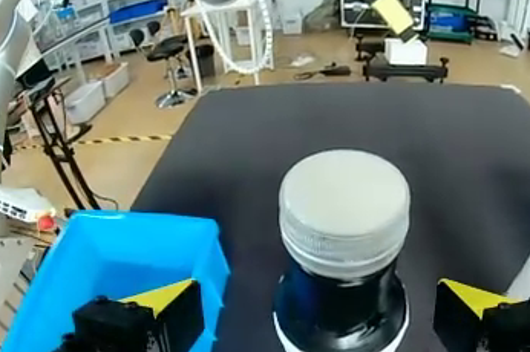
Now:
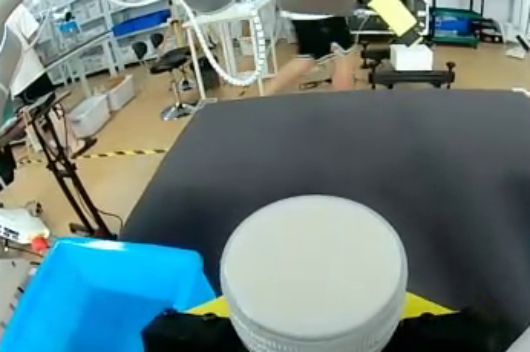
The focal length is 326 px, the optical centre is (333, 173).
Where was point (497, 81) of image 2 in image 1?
[488, 78]
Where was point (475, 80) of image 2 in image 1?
[468, 76]
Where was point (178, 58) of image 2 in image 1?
[174, 47]
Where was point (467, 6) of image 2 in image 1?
[463, 3]
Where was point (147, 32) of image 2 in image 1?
[144, 20]
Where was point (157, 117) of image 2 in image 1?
[151, 104]
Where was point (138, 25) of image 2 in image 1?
[135, 12]
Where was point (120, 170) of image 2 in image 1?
[115, 156]
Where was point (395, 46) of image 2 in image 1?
[390, 40]
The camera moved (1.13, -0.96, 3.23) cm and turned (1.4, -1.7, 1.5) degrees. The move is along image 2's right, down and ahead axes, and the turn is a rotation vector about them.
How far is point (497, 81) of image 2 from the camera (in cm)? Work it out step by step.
In image 1: (488, 78)
Lens distortion: too large to triangulate
Depth by eye ≈ 260.2 cm
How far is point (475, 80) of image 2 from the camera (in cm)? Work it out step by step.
In image 1: (468, 76)
Lens distortion: too large to triangulate
Depth by eye ≈ 261.8 cm
